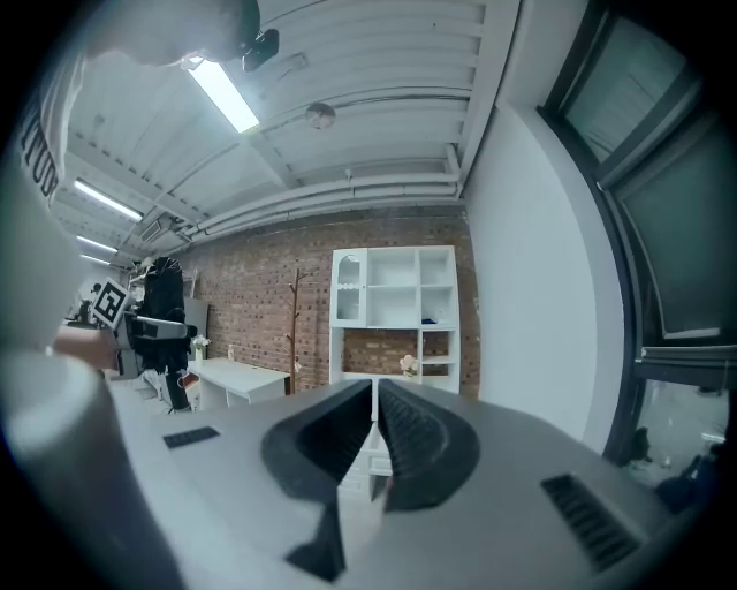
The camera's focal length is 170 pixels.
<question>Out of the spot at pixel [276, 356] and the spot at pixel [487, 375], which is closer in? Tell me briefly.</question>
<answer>The spot at pixel [487, 375], by the look of it.</answer>
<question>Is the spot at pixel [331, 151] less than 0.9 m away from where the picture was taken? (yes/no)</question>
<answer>no</answer>
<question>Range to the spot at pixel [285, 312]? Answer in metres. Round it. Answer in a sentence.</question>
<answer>I'd estimate 1.8 m.</answer>
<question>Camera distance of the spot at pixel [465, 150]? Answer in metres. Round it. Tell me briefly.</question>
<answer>Close to 1.2 m.</answer>
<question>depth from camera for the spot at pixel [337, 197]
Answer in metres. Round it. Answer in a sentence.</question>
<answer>The spot at pixel [337, 197] sits about 1.6 m away.</answer>
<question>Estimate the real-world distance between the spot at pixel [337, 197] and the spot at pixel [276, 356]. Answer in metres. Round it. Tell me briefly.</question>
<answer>About 1.8 m, straight-line.</answer>
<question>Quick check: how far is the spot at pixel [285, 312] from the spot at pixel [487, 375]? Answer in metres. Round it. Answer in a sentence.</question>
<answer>It comes to 2.1 m.</answer>
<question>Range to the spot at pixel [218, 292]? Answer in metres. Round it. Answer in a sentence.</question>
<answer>It's roughly 2.0 m from the lens.</answer>
